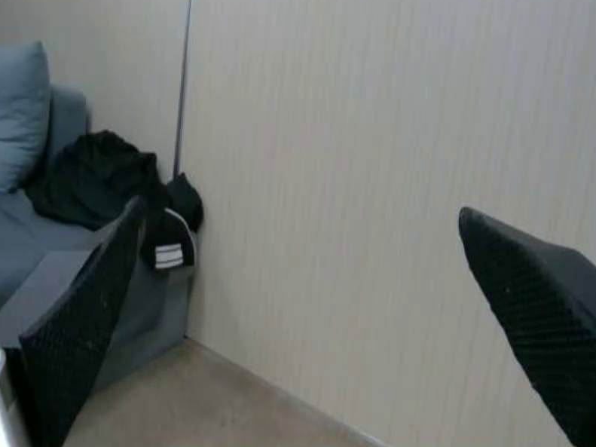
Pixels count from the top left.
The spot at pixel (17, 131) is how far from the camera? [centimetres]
~110 centimetres.

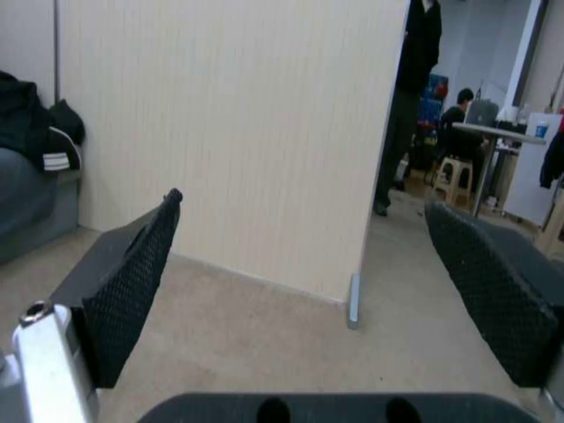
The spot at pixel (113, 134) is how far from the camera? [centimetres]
~115 centimetres.

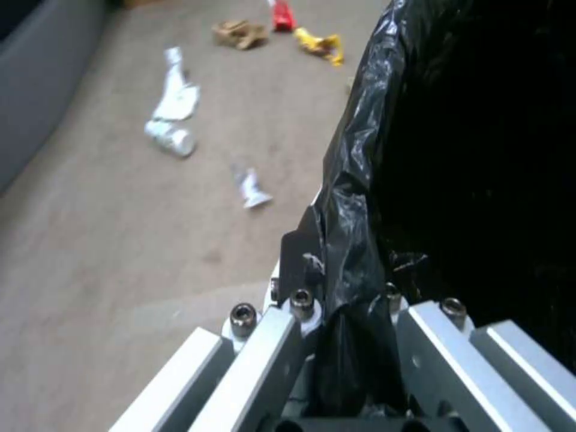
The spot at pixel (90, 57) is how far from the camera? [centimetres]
~106 centimetres.

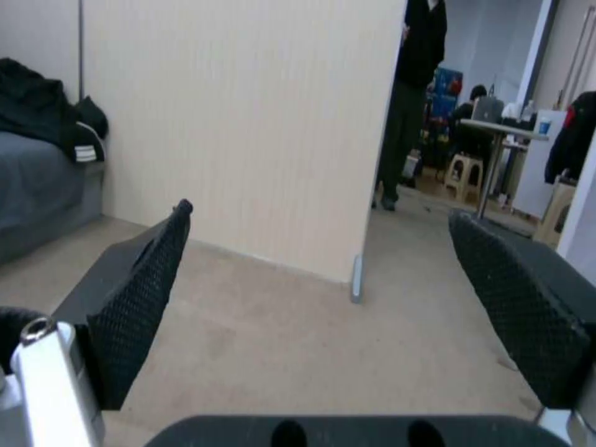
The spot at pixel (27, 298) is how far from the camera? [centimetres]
~87 centimetres.

